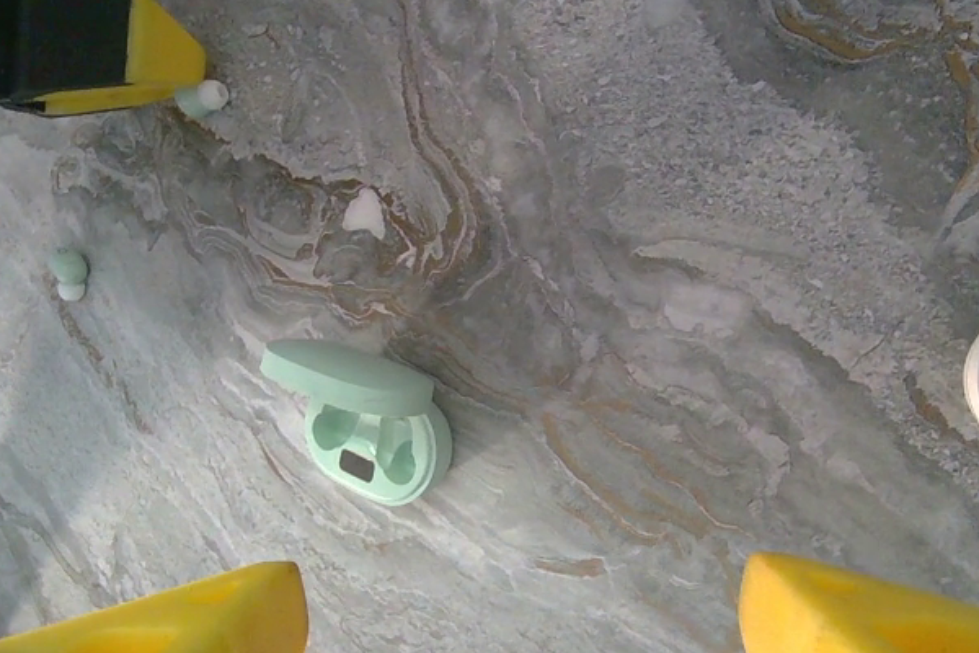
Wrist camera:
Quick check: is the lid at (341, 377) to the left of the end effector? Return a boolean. true
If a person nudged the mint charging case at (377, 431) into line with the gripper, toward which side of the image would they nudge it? right
